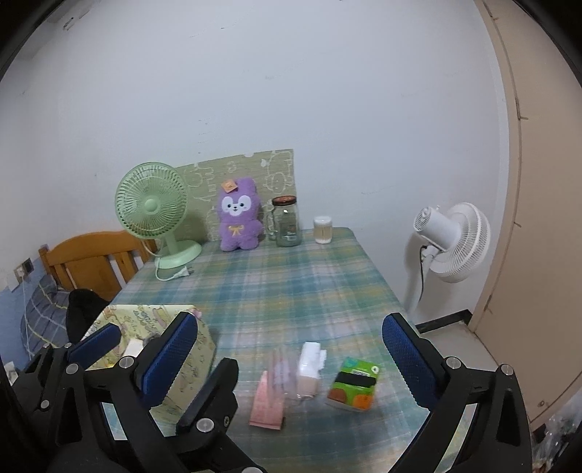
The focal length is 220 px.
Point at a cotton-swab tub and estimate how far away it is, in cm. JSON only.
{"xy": [323, 229], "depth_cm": 64.5}
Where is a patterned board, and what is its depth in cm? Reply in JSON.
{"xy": [269, 171], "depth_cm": 68.3}
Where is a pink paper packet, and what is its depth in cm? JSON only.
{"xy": [267, 408], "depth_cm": 23.3}
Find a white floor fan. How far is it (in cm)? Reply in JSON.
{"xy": [453, 242], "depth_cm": 59.0}
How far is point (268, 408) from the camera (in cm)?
23.3
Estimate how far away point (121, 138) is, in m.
0.572
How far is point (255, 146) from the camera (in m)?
0.644
